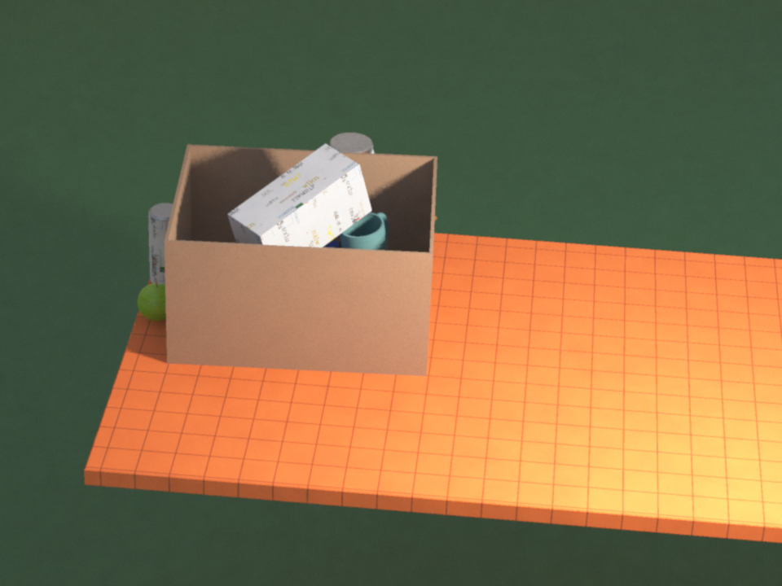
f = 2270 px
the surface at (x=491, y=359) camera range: 3.54 m
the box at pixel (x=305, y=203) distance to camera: 3.42 m
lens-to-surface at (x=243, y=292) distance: 3.42 m
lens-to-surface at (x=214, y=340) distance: 3.47 m
